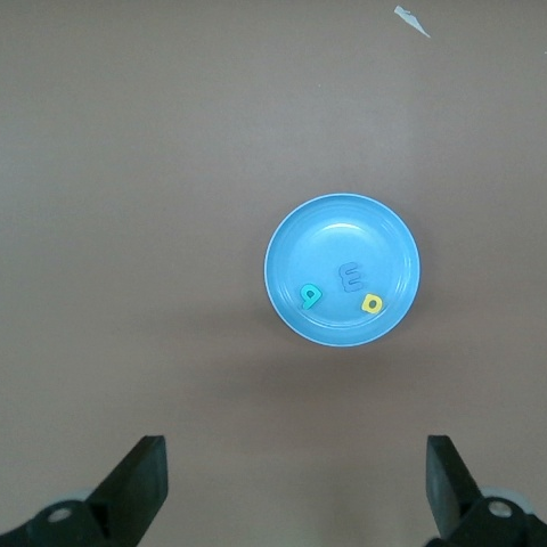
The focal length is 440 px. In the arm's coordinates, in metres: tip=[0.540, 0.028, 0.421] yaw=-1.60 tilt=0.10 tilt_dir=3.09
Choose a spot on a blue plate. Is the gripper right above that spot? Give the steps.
Blue plate: at (341, 262)
Spot straight below the gripper: (318, 266)
Gap right in the picture ≈ 0.029 m
Gap up in the picture ≈ 0.005 m
Picture right, in the arm's axes = (cos(yaw), sin(yaw)) = (cos(-1.60), sin(-1.60)) = (-0.029, -1.000)
Picture up, in the arm's axes = (-sin(yaw), cos(yaw)) = (1.000, -0.029)
Move = gap right × picture right + gap up × picture up = 0.029 × (-0.029, -1.000) + 0.005 × (1.000, -0.029) = (0.004, -0.029) m
Target = tip + move = (0.540, 0.028) + (0.004, -0.029) = (0.544, -0.001) m
Length of the move = √(0.004² + (-0.029)²) = 0.029 m
Lined up (within 0.02 m)? 0.029 ≥ 0.02, so no
